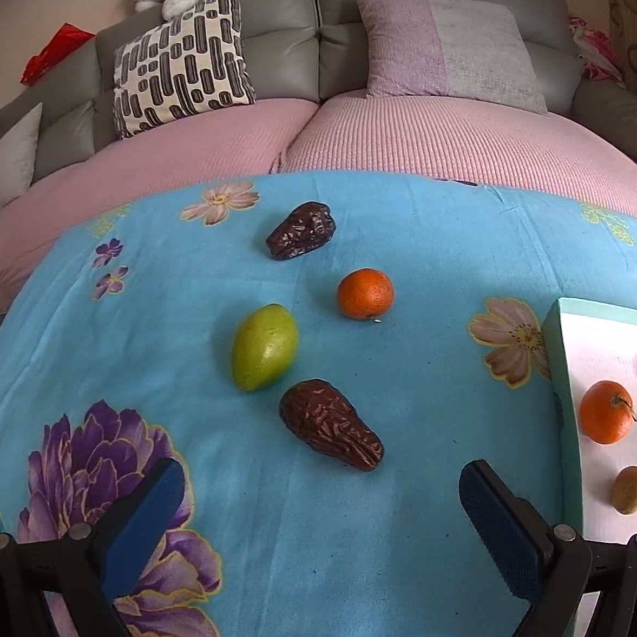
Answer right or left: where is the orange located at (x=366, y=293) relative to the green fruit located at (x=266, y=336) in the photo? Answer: Right.
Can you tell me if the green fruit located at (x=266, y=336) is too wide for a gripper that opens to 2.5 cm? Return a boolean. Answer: True
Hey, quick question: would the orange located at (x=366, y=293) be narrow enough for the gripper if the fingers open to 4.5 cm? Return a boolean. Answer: True
